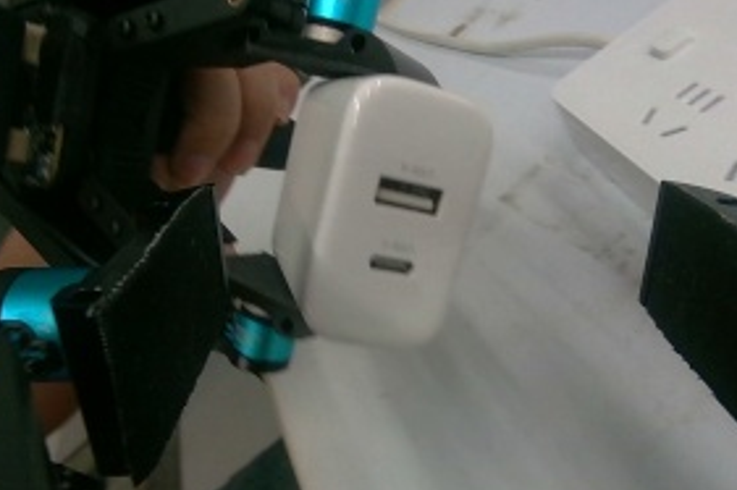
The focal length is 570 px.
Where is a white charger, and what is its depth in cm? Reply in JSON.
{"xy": [392, 137], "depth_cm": 12.2}
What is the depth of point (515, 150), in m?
0.279
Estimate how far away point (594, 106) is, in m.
0.218
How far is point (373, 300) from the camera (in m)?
0.131
